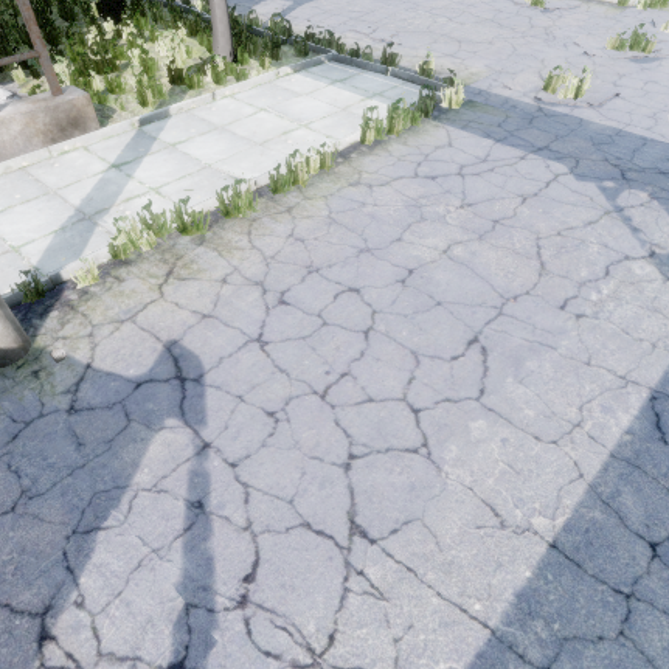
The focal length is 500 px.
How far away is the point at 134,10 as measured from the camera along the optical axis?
1308cm

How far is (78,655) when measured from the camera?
2969 mm

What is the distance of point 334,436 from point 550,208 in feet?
15.5

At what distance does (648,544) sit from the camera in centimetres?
354

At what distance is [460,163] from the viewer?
7857 mm

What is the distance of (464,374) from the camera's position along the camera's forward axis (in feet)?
15.5

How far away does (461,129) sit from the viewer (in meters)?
8.75

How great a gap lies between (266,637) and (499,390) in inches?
113

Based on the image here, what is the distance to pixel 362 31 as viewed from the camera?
1278 cm

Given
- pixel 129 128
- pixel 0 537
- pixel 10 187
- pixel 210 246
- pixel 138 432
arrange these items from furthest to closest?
pixel 129 128 → pixel 10 187 → pixel 210 246 → pixel 138 432 → pixel 0 537

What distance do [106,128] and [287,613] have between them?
8142mm

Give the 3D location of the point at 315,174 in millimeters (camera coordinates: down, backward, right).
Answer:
(-2335, -7585, -280)

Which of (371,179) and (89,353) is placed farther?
(371,179)

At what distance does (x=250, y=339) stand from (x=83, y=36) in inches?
415

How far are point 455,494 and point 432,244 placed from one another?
343cm

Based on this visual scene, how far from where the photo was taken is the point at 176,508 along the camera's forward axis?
12.2 ft

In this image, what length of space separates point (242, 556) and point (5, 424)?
2499 millimetres

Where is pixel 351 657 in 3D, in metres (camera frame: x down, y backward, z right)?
(2.05, -2.98, 0.11)

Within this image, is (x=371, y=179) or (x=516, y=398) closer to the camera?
(x=516, y=398)

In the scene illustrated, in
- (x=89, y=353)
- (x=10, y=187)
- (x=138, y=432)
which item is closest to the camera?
(x=138, y=432)

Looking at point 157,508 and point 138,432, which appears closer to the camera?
point 157,508

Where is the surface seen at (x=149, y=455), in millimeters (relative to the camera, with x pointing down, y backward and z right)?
(1019, -4045, -1538)

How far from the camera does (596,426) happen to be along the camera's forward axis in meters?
4.30
